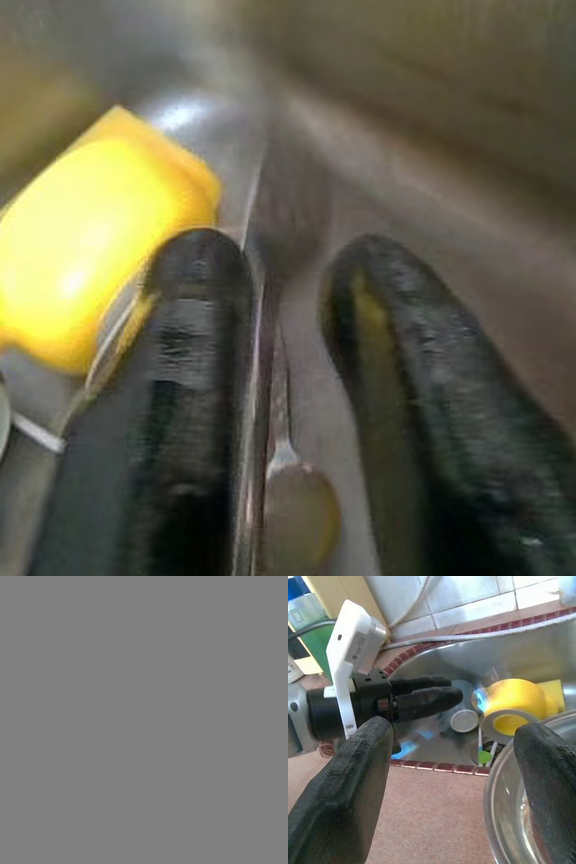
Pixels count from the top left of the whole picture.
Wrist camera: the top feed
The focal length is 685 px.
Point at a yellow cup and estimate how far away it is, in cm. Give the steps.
Position in the image: (72, 243)
Edges: (14, 199), (120, 294)
Size in pixels = √((120 - 14)² + (294 - 199)²) = 142 px
True size ≈ 5.5 cm
Distance from the camera = focal length × true size / size in pixels = 685 × 5.5 / 142 = 26.5 cm
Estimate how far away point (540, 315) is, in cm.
29.4
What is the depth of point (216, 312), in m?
0.075
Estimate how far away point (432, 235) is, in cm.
32.7
